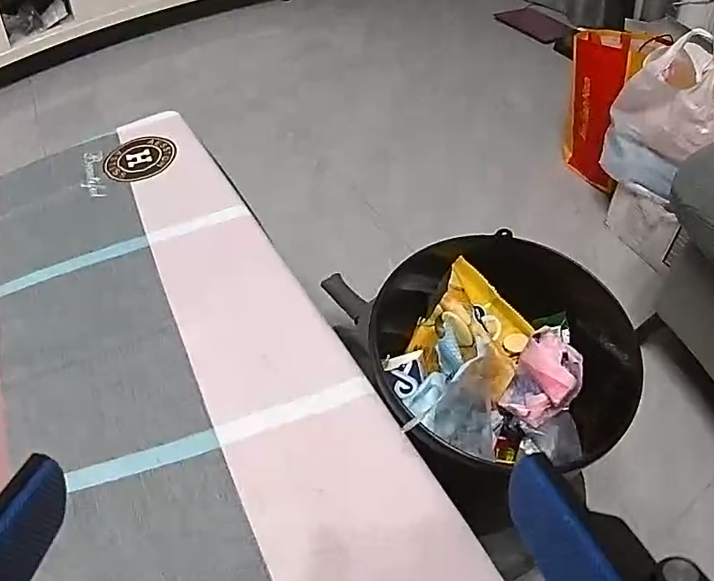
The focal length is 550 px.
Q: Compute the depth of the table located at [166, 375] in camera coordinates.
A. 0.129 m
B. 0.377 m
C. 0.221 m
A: B
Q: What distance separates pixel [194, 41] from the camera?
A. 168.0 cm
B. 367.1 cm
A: A
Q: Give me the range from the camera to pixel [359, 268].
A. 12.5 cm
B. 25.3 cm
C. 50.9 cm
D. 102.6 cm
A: D
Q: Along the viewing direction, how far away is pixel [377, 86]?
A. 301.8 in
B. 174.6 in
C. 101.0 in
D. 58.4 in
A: D
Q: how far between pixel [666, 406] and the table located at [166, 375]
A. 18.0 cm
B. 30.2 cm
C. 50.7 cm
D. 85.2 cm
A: D
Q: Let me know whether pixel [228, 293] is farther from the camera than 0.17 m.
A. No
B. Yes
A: B
